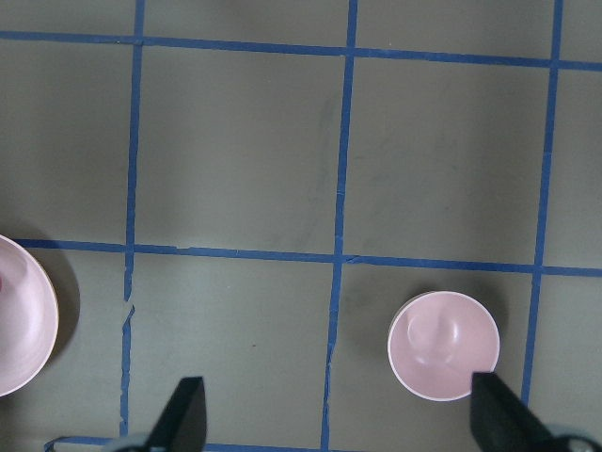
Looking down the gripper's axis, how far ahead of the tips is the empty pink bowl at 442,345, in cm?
about 34.8 cm

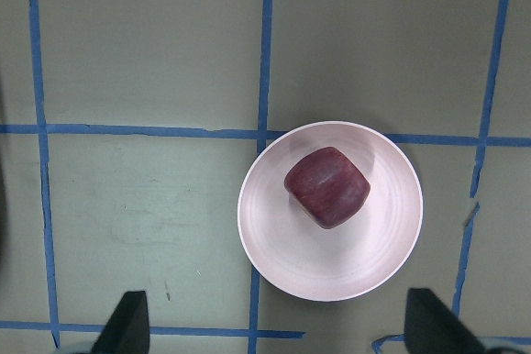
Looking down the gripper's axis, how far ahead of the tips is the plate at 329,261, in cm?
about 31.9 cm

